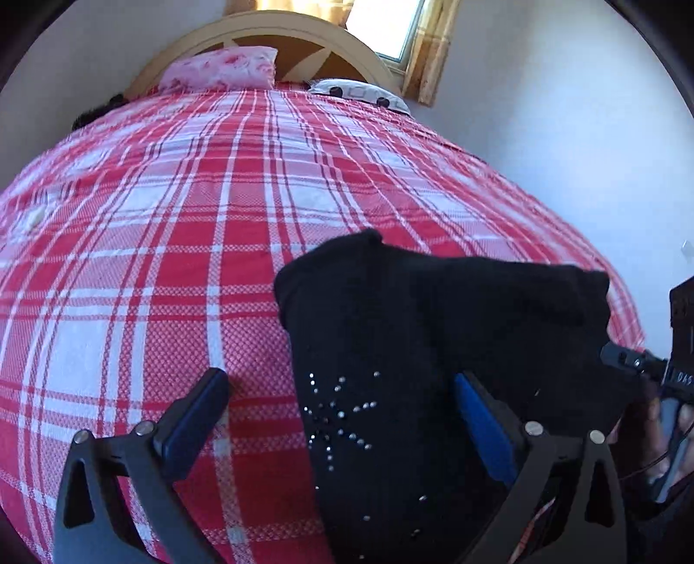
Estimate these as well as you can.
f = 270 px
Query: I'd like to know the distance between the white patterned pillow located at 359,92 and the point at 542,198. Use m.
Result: 1.326 meters.
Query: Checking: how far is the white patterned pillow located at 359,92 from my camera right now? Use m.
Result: 1.093 meters.
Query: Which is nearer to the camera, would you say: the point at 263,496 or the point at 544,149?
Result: The point at 263,496.
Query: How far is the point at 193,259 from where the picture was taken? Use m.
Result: 0.149 meters.
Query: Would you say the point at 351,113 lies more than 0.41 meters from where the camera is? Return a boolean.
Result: True
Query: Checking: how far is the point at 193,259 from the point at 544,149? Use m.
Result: 2.030 meters.
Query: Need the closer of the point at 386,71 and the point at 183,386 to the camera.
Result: The point at 183,386.
